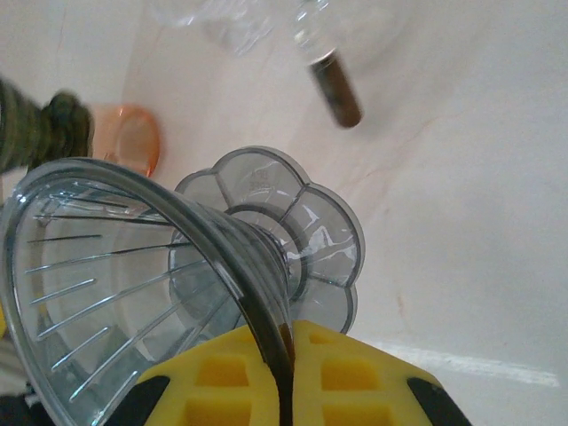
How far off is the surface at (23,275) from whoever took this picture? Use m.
0.122 m

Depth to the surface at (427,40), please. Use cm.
26.8 cm

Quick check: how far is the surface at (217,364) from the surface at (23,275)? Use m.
0.094 m

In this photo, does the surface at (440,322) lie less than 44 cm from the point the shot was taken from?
yes

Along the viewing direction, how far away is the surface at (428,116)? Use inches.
10.6 in

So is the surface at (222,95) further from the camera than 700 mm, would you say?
no

